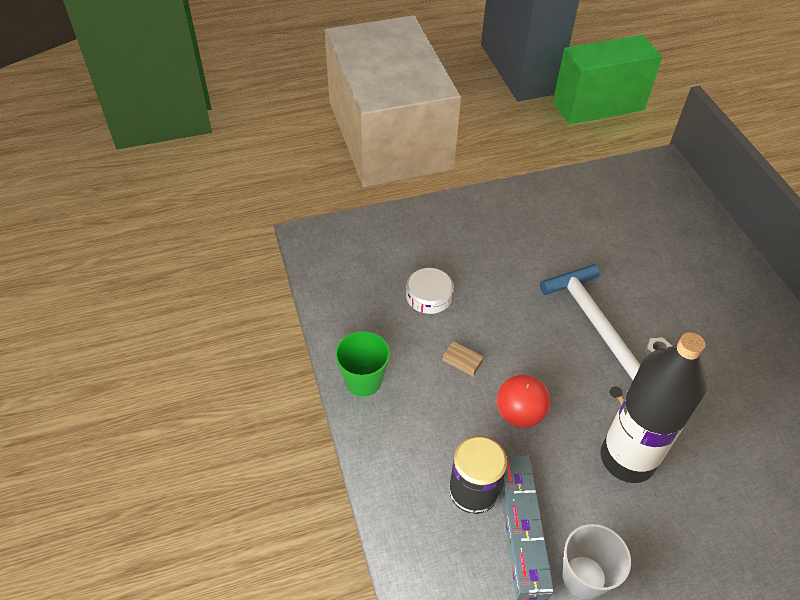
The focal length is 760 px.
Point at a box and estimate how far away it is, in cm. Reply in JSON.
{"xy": [525, 531], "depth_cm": 106.4}
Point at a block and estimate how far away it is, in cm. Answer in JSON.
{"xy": [463, 358], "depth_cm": 126.7}
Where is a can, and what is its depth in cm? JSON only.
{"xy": [477, 474], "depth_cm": 103.9}
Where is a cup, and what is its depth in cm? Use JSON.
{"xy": [362, 361], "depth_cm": 126.4}
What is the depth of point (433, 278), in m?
1.353
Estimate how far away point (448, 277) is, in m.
1.355
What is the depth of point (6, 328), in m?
2.077
